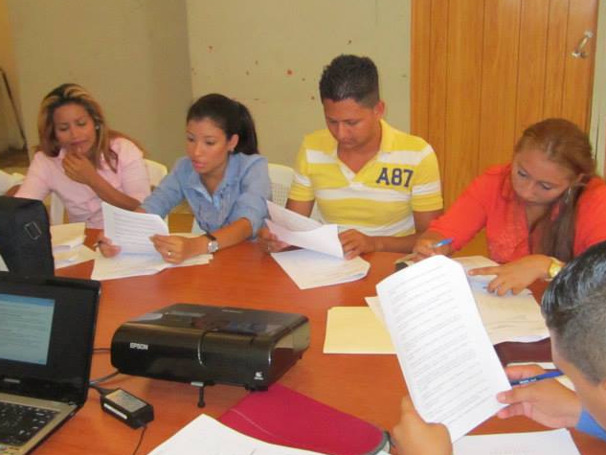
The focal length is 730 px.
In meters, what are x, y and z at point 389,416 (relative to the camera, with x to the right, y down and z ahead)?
(0.15, 0.34, 1.30)

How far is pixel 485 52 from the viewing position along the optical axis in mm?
4049

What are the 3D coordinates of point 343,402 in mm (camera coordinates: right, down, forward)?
(74, 323, 1346)

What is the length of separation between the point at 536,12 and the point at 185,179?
7.83 ft

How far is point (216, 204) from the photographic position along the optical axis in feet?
8.29

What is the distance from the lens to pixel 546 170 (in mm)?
1883

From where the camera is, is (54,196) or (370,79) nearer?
(370,79)

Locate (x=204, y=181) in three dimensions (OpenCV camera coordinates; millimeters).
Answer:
(-345, -162, 2550)

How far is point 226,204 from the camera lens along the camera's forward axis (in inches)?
99.0

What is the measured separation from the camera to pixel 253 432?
123 centimetres

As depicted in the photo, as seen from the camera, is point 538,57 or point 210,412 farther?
point 538,57

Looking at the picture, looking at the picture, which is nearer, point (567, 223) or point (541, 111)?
point (567, 223)

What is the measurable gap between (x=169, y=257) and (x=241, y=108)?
68 centimetres

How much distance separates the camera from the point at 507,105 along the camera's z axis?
162 inches

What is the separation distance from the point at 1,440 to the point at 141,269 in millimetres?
857

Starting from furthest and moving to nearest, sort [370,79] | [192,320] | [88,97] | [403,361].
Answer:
[88,97] → [370,79] → [192,320] → [403,361]

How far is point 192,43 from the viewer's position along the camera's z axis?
4509mm

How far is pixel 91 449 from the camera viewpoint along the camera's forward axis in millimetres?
1245

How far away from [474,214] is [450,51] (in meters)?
2.16

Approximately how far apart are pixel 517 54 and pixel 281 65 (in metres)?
1.37

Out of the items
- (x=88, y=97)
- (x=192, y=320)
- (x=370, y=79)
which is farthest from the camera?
(x=88, y=97)

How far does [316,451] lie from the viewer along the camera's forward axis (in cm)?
117

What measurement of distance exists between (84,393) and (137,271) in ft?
2.38
